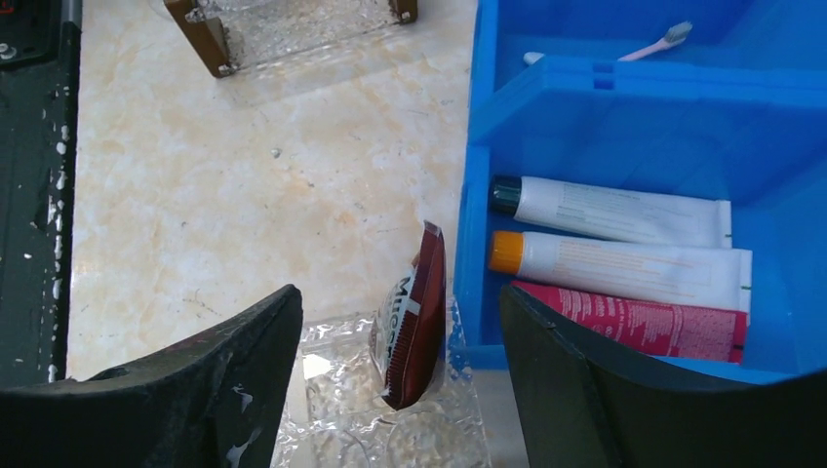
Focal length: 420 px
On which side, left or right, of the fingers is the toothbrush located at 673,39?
right
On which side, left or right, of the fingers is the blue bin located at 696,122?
right
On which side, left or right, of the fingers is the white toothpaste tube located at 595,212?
right
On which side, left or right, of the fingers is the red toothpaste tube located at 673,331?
right
